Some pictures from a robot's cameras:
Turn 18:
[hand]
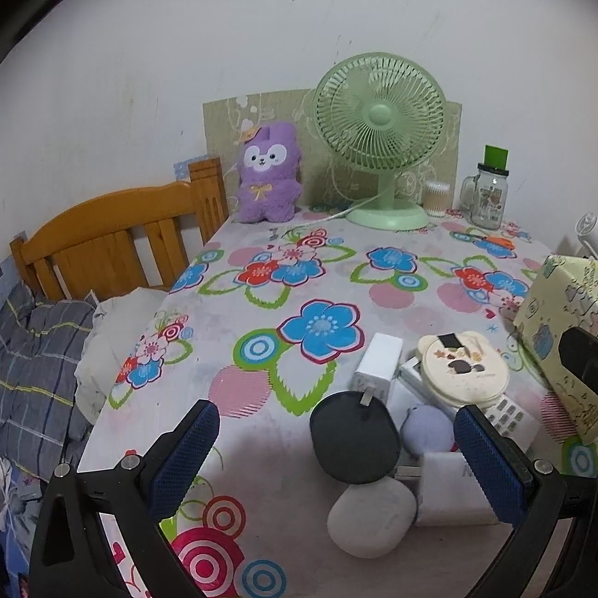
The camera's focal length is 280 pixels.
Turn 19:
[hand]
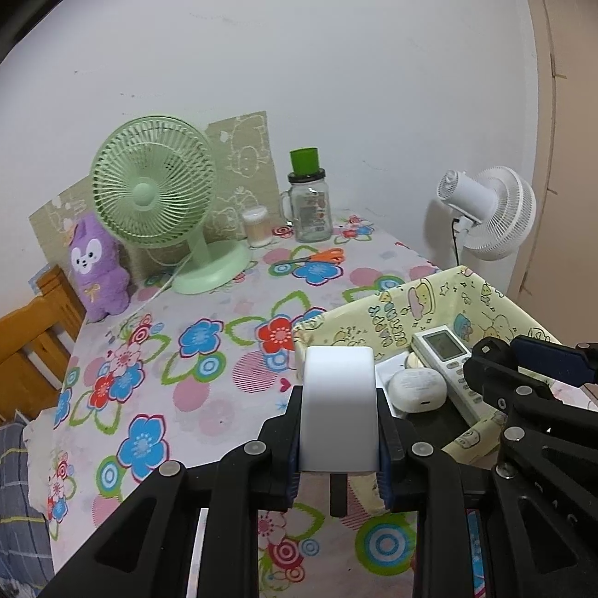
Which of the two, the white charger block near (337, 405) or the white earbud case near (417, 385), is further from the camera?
The white earbud case

